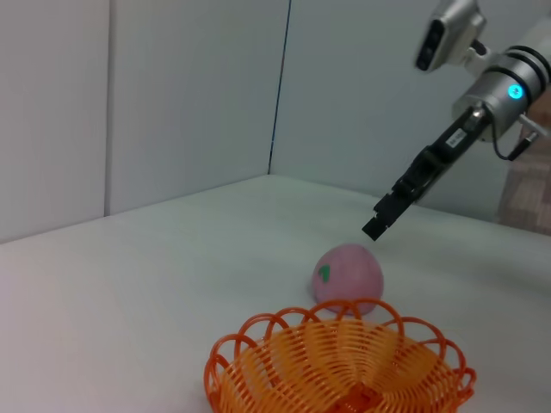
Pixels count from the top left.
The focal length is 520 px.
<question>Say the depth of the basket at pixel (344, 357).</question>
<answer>~32.7 centimeters</answer>
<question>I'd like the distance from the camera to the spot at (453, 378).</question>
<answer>~31.1 centimeters</answer>
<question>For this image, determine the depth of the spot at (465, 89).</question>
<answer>~74.1 centimeters</answer>
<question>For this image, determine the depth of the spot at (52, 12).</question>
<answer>~45.8 centimeters</answer>
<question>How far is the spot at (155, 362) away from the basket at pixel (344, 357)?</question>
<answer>~11.9 centimeters</answer>
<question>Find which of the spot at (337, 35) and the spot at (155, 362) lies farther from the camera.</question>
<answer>the spot at (337, 35)</answer>
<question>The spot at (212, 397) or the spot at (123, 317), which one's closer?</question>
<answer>the spot at (212, 397)</answer>
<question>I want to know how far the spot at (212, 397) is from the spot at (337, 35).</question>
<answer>~66.4 centimeters</answer>
